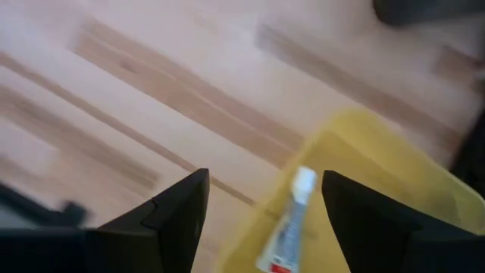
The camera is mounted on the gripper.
Which way is the translucent yellow plastic tray located at [356, 148] from the fingertips, left or right, and how far? (in m) Format: JSON Use signs: + is right.
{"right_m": 0.093}

How far away along the pointing direction is the translucent yellow plastic tray located at [356, 148] from the gripper fingertips? (in m) Format: JSON
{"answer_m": 0.110}

